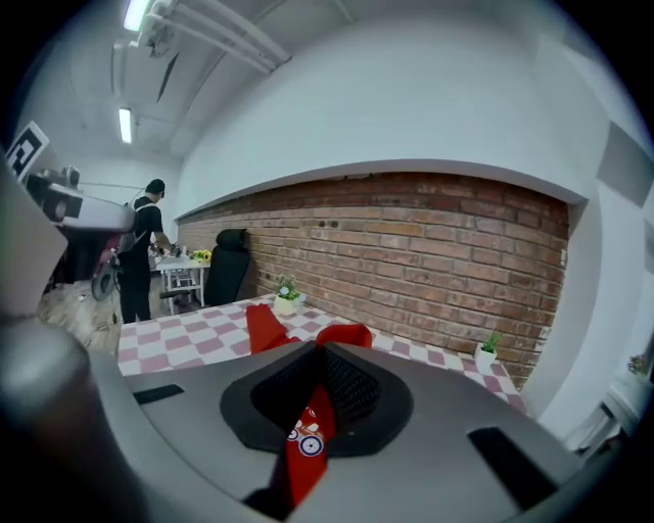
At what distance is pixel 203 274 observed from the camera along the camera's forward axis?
1.468 metres

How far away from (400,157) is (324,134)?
0.375 m

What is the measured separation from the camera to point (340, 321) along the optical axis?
69.2 centimetres

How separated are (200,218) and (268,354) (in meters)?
2.565

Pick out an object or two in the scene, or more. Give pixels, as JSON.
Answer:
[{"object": "red hump", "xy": [345, 334]}]

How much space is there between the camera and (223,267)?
106.8 cm

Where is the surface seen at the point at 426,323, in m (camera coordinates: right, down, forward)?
(0.417, 0.223, 0.527)

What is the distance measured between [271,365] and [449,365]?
62.5cm

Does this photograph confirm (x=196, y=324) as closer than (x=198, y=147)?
Yes

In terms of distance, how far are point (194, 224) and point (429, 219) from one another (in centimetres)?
293.3

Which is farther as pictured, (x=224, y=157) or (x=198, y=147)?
(x=198, y=147)

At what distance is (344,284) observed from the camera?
28.10 inches

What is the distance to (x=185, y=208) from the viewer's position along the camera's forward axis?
199.9cm

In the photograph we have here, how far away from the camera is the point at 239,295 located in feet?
4.039

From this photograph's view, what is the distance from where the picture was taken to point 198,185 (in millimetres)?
1562

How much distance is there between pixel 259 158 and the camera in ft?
2.722

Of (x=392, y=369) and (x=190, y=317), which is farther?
(x=190, y=317)

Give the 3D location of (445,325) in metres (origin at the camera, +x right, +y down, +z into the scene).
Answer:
(0.480, 0.226, 0.487)
